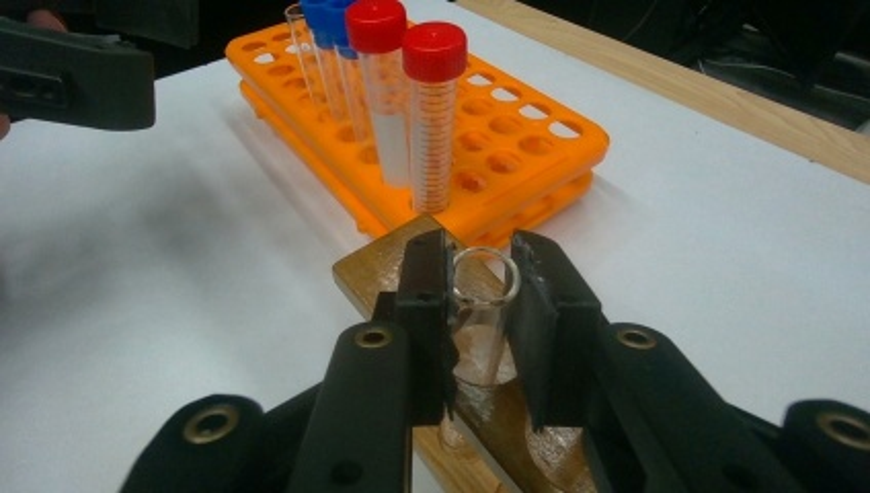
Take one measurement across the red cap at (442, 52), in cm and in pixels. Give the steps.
Physical size ≈ 2.0 cm
Edge pixels: (403, 52), (466, 52)
Apparent size = 466 − 403 = 63 px
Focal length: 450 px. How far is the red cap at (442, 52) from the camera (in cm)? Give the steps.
Depth = focal length × physical size ÷ apparent size = 450 × 2.0 ÷ 63 = 14.3 cm
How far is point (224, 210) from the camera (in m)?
0.265
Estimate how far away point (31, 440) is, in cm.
17.9
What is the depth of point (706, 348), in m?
0.201
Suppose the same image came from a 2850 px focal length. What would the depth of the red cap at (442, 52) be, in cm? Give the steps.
Depth = focal length × physical size ÷ apparent size = 2850 × 2.0 ÷ 63 = 90.5 cm
